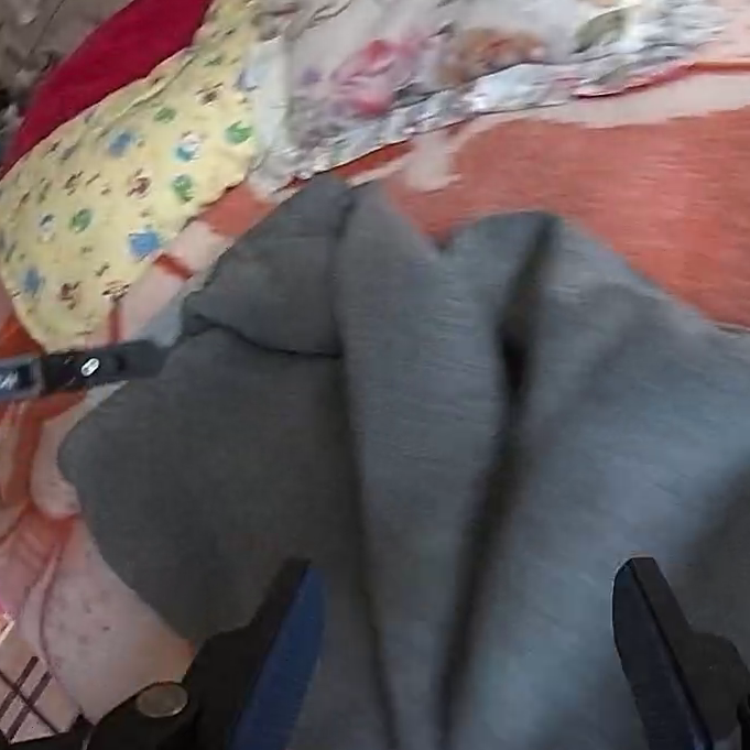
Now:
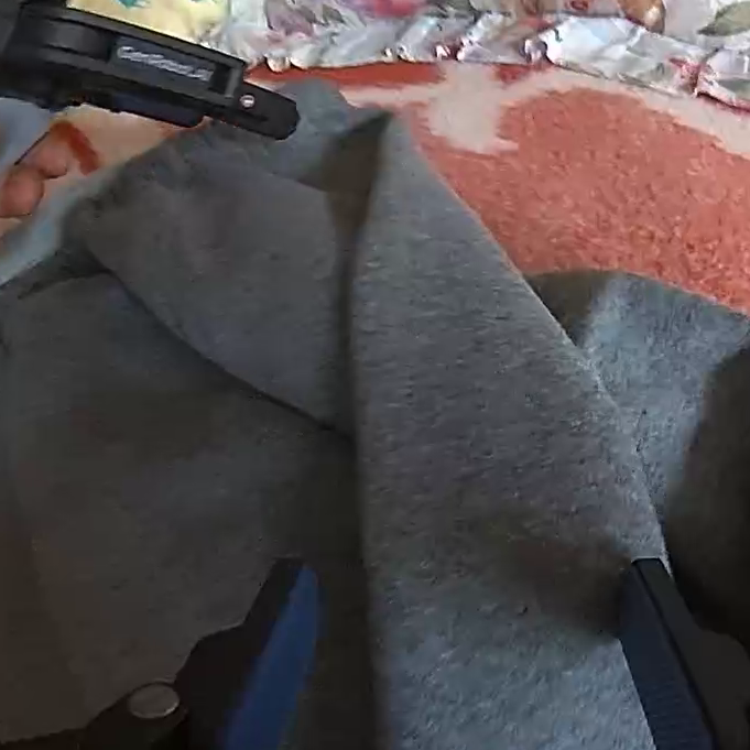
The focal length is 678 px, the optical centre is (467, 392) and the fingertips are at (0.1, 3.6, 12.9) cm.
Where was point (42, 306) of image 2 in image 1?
[179, 358]
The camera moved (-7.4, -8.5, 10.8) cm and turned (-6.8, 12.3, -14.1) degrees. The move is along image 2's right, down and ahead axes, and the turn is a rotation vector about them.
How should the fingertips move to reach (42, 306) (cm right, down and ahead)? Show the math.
Match in image 1: (179, 358)
Lens distortion: noticeable, but triangulation still works here
With the camera's turn undone = (179, 358) rotated by (6.8, -12.3, 14.1) degrees = (11, 168)
Shift in y = 168 - 306 = -138 px
Pixels from centre = 168 - 392 = -224 px
Depth = (focal length * move down - pixels from centre * move ahead) / shift = (678 * (-8.5) - (-224) * 10.8) / (-138) = (-5763 - (-2419.2)) / (-138) = -3343.8 / (-138) = 24.2 cm
Right of the camera: about -17.8 cm
Down from the camera: about -3.6 cm
From the fingertips = (right, down, depth) - fingertips = (-17.8, -3.6, 24.2) - (0.1, 3.6, 12.9) = (-17.9, -7.2, 11.3) cm
Between the fingers? no
